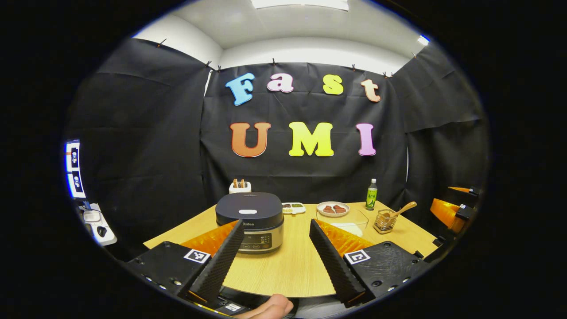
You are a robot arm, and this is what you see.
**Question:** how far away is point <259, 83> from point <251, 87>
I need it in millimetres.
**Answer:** 78 millimetres

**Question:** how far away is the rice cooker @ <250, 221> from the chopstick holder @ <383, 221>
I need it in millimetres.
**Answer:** 536 millimetres

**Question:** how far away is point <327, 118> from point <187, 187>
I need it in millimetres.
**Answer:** 1250 millimetres

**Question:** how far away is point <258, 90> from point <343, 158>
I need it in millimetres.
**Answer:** 946 millimetres

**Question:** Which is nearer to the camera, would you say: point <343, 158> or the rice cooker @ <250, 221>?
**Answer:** the rice cooker @ <250, 221>

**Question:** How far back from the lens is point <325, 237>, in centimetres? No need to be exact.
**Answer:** 10 centimetres

